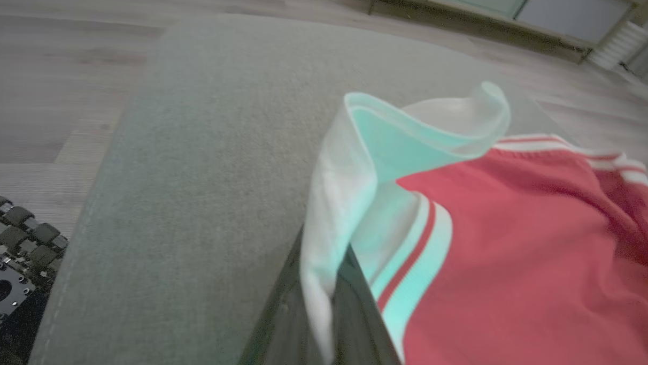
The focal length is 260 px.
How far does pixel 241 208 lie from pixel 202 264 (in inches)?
1.47

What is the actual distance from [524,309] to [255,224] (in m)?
0.14

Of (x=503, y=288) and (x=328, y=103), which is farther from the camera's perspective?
(x=328, y=103)

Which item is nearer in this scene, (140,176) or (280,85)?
(140,176)

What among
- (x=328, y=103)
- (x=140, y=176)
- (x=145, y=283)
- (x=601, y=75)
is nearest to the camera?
(x=145, y=283)

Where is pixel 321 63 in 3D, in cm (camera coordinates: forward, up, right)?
(29.9, 12.9, -0.3)

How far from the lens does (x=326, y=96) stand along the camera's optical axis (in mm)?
247

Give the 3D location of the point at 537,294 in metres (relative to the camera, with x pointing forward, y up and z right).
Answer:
(0.126, -0.056, 0.107)

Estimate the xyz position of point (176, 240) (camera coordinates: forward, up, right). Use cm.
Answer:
(13.4, -3.0, -7.8)

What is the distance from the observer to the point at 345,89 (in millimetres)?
261

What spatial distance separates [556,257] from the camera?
0.458 feet

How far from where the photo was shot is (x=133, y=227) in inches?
5.45

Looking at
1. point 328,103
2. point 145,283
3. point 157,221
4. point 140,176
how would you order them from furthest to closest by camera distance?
point 328,103
point 140,176
point 157,221
point 145,283

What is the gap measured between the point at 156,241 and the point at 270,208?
0.06 meters

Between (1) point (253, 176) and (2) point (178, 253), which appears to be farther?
(1) point (253, 176)

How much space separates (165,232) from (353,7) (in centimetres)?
221.5

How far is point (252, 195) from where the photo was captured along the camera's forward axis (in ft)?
0.52

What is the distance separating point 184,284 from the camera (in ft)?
0.39

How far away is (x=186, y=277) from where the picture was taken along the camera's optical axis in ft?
0.39

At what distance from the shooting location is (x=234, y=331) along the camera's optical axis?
105mm

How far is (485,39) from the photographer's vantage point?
2162 millimetres

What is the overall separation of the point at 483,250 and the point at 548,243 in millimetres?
43
